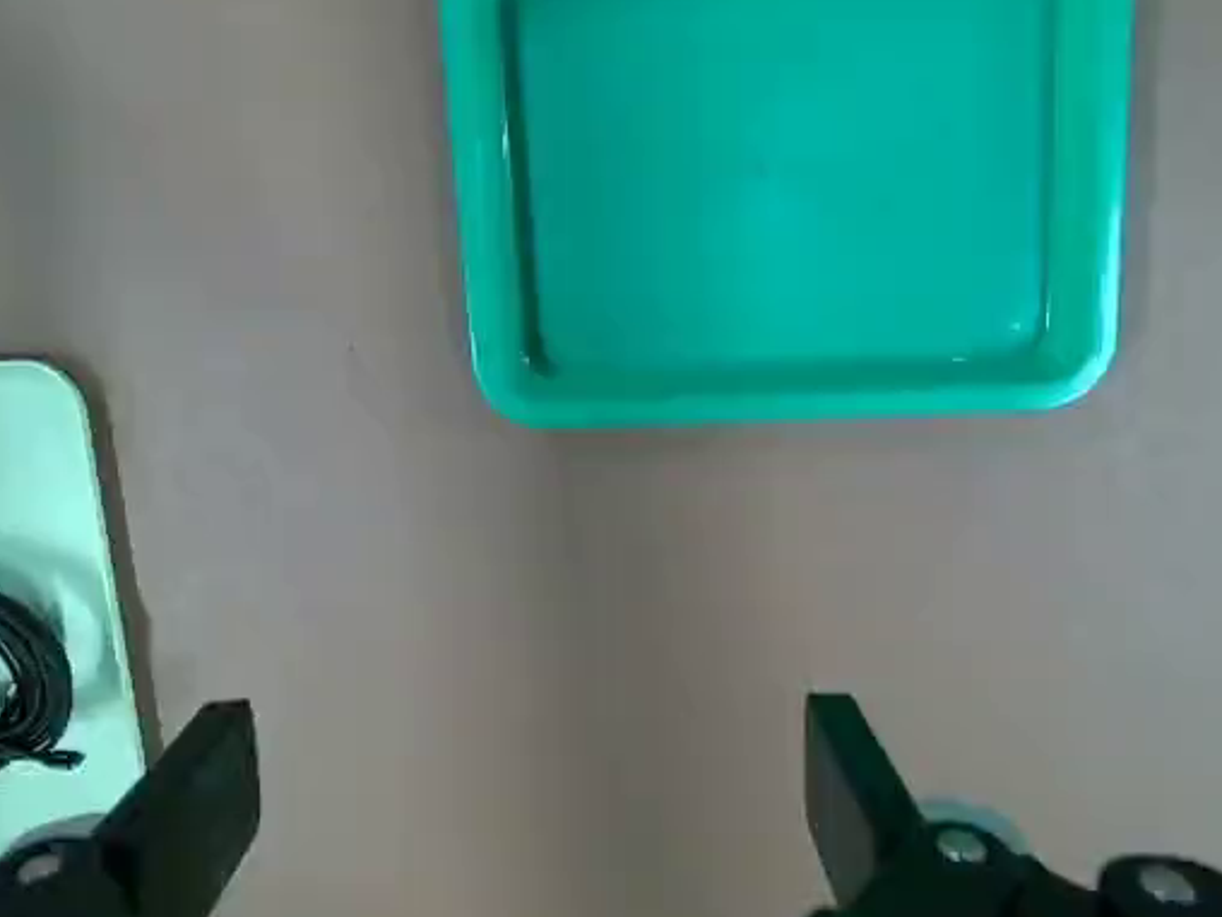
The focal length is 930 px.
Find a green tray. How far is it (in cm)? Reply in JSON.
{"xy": [792, 135], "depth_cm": 49.4}
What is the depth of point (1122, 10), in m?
0.44
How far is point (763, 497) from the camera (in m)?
0.53
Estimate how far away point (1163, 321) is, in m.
0.49
